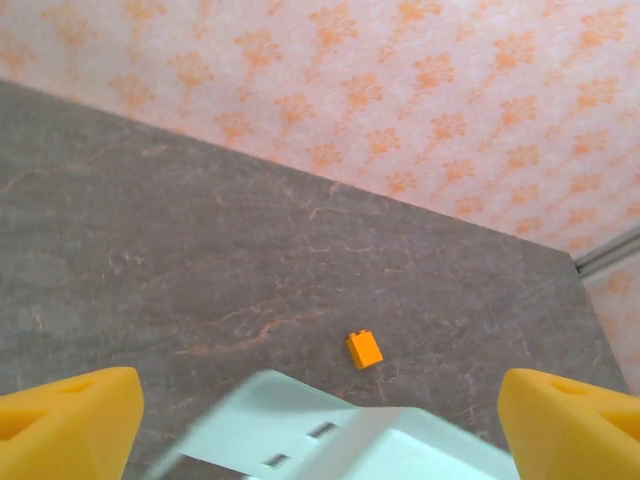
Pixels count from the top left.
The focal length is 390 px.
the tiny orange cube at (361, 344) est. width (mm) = 35
